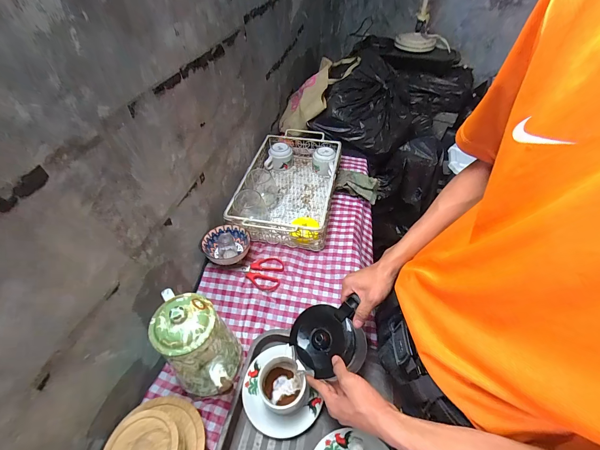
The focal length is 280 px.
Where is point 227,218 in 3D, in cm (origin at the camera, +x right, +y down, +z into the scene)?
(-17.7, -1.7, 67.4)

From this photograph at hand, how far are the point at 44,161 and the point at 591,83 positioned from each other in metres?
0.489

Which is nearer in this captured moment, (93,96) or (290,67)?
(93,96)

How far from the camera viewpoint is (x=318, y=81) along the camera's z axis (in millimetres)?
1019

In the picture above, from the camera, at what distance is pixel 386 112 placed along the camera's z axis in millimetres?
1033

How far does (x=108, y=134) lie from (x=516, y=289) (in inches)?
19.32

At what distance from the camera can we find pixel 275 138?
92.0 cm

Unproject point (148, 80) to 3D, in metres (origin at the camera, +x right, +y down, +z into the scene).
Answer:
(-0.222, -0.211, 0.407)

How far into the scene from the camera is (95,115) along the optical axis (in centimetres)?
34.0

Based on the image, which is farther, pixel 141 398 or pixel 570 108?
pixel 141 398

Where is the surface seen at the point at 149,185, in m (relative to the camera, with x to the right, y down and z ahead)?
(-0.246, -0.065, 0.456)

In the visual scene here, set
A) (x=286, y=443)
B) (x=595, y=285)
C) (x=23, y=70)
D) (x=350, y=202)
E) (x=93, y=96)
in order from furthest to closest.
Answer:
(x=350, y=202) → (x=286, y=443) → (x=93, y=96) → (x=23, y=70) → (x=595, y=285)

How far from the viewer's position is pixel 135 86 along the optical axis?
0.391 meters

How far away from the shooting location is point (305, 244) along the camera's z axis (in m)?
0.698

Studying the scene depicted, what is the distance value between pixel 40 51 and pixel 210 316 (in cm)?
36.5

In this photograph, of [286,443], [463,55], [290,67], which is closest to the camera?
[286,443]

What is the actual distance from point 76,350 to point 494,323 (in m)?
0.503

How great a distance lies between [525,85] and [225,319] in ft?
2.025

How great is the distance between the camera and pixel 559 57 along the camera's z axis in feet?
0.745

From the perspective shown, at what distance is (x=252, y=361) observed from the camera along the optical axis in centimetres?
54.2

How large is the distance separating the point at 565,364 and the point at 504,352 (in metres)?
0.049

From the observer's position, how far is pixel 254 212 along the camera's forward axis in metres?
0.768

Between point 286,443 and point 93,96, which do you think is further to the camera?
point 286,443
